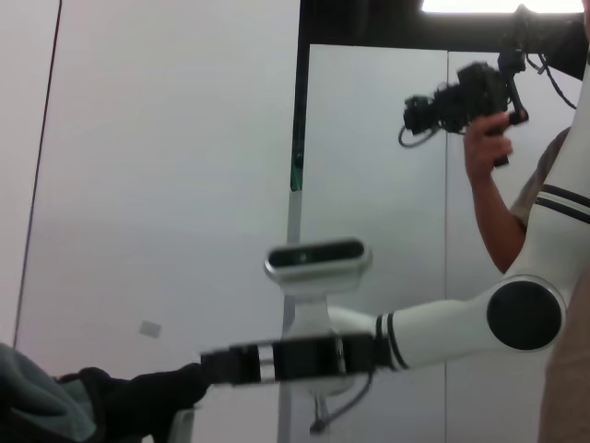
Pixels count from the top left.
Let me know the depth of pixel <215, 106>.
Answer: 91.5 cm
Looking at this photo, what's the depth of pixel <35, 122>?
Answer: 85.2 cm
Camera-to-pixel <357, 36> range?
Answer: 538.3 cm
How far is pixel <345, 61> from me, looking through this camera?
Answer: 163.0 cm
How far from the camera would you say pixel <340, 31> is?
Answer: 536.5 cm
